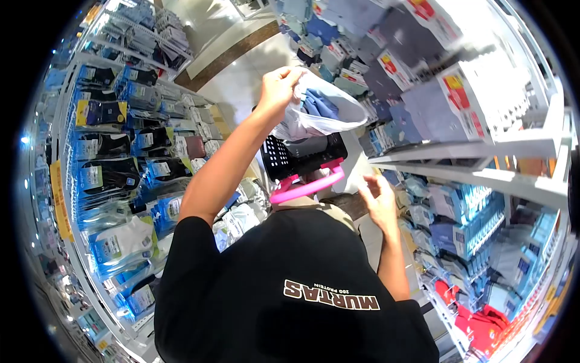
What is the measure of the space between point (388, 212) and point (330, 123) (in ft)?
0.839

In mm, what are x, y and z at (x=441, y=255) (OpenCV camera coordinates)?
(607, 269, 599)

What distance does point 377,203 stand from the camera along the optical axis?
395 millimetres

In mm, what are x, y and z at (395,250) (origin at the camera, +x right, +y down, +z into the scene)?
(220, 132, 380)

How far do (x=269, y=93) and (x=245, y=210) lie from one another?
69.2 cm

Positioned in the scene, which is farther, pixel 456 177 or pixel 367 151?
pixel 367 151

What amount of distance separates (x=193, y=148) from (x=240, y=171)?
691mm

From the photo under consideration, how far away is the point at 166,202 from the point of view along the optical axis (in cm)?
49.0

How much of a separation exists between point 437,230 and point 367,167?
3.333ft

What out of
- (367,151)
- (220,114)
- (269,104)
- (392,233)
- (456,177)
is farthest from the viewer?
(220,114)

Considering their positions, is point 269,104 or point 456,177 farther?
point 456,177

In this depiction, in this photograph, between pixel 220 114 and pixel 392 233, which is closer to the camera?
pixel 392 233

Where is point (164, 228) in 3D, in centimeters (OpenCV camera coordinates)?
(-44.5, 11.2, 47.1)

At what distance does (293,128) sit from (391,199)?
1.036ft

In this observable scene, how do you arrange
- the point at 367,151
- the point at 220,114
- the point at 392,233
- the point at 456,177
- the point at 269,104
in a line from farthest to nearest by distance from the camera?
the point at 220,114 → the point at 367,151 → the point at 456,177 → the point at 392,233 → the point at 269,104

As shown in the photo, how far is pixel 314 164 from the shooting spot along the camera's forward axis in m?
1.534

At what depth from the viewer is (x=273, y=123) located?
0.311 meters

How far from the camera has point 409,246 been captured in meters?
1.491

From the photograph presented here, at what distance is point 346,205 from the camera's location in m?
1.395

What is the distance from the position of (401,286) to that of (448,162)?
53.6 cm

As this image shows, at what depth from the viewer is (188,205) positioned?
0.901 feet

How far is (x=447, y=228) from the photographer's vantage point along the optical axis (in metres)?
0.476

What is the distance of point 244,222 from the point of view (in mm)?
850
